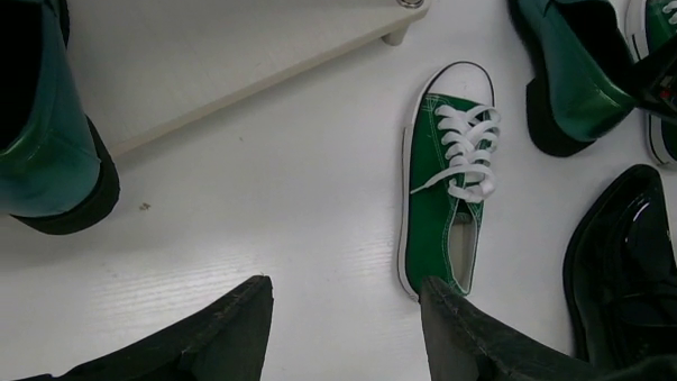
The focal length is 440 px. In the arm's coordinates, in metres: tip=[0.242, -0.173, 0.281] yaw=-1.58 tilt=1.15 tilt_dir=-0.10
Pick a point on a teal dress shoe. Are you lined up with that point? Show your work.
Teal dress shoe: at (58, 174)
Spot straight below the gripper: (298, 325)
Gap right in the picture ≈ -0.157 m
Gap up in the picture ≈ 0.081 m
Picture right, in the arm's axes = (cos(yaw), sin(yaw)) = (cos(-1.58), sin(-1.58)) = (-0.009, -1.000)
Picture up, in the arm's axes = (-sin(yaw), cos(yaw)) = (1.000, -0.009)
Move = gap right * picture right + gap up * picture up = -0.157 * (-0.009, -1.000) + 0.081 * (1.000, -0.009) = (0.082, 0.156) m
Goal = tip + move = (0.242, -0.173) + (0.082, 0.156) = (0.324, -0.017) m
Length of the move = sqrt(0.082^2 + 0.156^2) = 0.176 m
Lined up (within 0.02 m)? 0.176 >= 0.02, so no
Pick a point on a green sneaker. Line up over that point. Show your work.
Green sneaker: at (453, 129)
Spot straight below the gripper: (298, 325)
Gap right in the picture ≈ 0.137 m
Gap up in the picture ≈ 0.181 m
Picture right, in the arm's axes = (cos(yaw), sin(yaw)) = (cos(-1.58), sin(-1.58)) = (-0.009, -1.000)
Picture up, in the arm's axes = (-sin(yaw), cos(yaw)) = (1.000, -0.009)
Move = gap right * picture right + gap up * picture up = 0.137 * (-0.009, -1.000) + 0.181 * (1.000, -0.009) = (0.180, -0.139) m
Goal = tip + move = (0.242, -0.173) + (0.180, -0.139) = (0.422, -0.312) m
Length of the move = sqrt(0.180^2 + (-0.139)^2) = 0.227 m
Lined up before the move (within 0.02 m)? 0.227 >= 0.02, so no
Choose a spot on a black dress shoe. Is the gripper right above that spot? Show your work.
Black dress shoe: at (632, 311)
Spot straight below the gripper: (298, 325)
Gap right in the picture ≈ 0.300 m
Gap up in the picture ≈ 0.010 m
Picture right, in the arm's axes = (cos(yaw), sin(yaw)) = (cos(-1.58), sin(-1.58)) = (-0.009, -1.000)
Picture up, in the arm's axes = (-sin(yaw), cos(yaw)) = (1.000, -0.009)
Move = gap right * picture right + gap up * picture up = 0.300 * (-0.009, -1.000) + 0.010 * (1.000, -0.009) = (0.007, -0.300) m
Goal = tip + move = (0.242, -0.173) + (0.007, -0.300) = (0.249, -0.473) m
Length of the move = sqrt(0.007^2 + (-0.300)^2) = 0.300 m
Lined up (within 0.02 m)? 0.300 >= 0.02, so no
